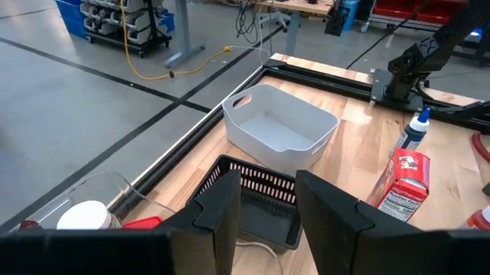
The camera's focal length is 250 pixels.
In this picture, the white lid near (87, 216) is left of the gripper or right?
left
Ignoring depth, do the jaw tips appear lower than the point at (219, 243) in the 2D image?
no
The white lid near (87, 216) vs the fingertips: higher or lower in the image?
lower
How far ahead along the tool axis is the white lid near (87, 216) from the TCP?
10.9 cm
